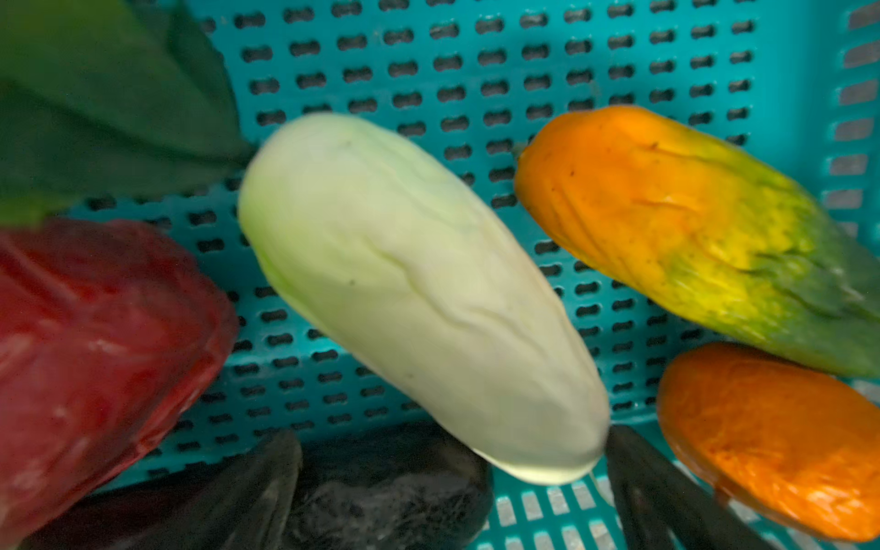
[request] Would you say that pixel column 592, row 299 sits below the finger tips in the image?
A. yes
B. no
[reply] B. no
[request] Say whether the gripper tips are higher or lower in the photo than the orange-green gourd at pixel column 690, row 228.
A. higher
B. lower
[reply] B. lower
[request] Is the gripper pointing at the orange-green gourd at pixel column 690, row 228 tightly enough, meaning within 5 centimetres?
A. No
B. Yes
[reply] A. No
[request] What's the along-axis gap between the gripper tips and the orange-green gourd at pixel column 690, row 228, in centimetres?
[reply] 0.9 centimetres
